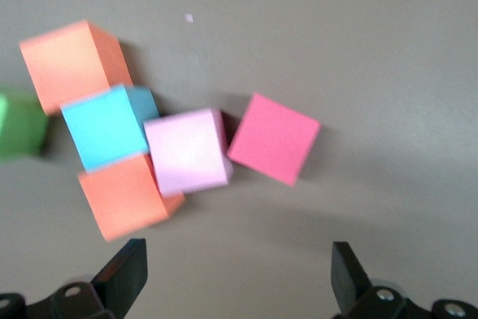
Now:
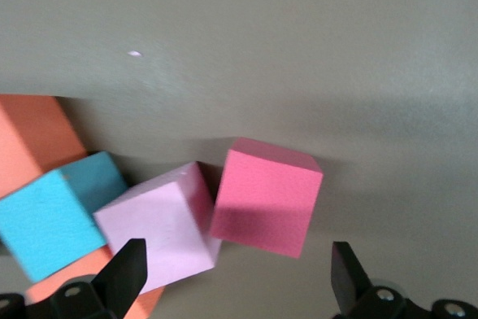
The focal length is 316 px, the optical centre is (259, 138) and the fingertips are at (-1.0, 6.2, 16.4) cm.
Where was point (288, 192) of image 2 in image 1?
[291, 132]
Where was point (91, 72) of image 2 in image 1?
[152, 25]
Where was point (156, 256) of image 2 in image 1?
[184, 166]
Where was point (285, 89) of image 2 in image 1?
[298, 66]
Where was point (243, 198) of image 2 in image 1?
[258, 132]
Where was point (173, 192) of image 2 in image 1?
[207, 119]
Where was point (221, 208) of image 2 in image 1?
[240, 138]
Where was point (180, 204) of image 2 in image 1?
[210, 129]
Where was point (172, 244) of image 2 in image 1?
[198, 160]
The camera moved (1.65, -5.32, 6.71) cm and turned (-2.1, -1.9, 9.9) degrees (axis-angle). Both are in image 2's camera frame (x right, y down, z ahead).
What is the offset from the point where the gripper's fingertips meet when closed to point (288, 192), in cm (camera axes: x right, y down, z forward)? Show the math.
Match in image 1: (291, 132)
Lens distortion: small
Without the rotation = (291, 132) rotated by (2.1, 1.9, -9.9) degrees = (299, 114)
Parallax in y = 114 - 192 = -78 px
Pixels from centre = 114 - 138 = -24 px
Depth = (focal length × move down - pixels from centre × move ahead) / parallax = (316 × (-5.32) - (-24) × 6.71) / (-78) = (-1681.12 - (-161.04)) / (-78) = -1520.08 / (-78) = 19.5 cm
Right of the camera = (x - centre x) × depth / focal length = (288 - 259) × 19.5 / 316 = 1.8 cm
Down from the camera = (y - centre y) × depth / focal length = (192 - 138) × 19.5 / 316 = 3.3 cm
From the fingertips = (right, down, depth) - fingertips = (1.8, 3.3, 19.5) - (-1.0, 6.2, 16.4) = (2.8, -2.9, 3.1) cm
Is that point where the fingertips would close? no
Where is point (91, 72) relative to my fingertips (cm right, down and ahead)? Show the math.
Match in image 1: (152, 25)
Lens distortion: small
Without the rotation = (152, 25) rotated by (2.1, 1.9, -9.9) degrees = (143, 33)
Parallax in x = 143 - 91 = 52 px
Pixels from centre = 143 - 259 = -116 px
Depth = (focal length × move right - pixels from centre × move ahead) / parallax = (316 × 1.65 - (-116) × 6.71) / 52 = (521.4 - (-778.36)) / 52 = 1299.76 / 52 = 25.0 cm
Right of the camera = (x - centre x) × depth / focal length = (91 - 259) × 25.0 / 316 = -13.3 cm
Down from the camera = (y - centre y) × depth / focal length = (72 - 138) × 25.0 / 316 = -5.2 cm
From the fingertips = (right, down, depth) - fingertips = (-13.3, -5.2, 25.0) - (-1.0, 6.2, 16.4) = (-12.3, -11.4, 8.6) cm
Is that point where the fingertips would close? no
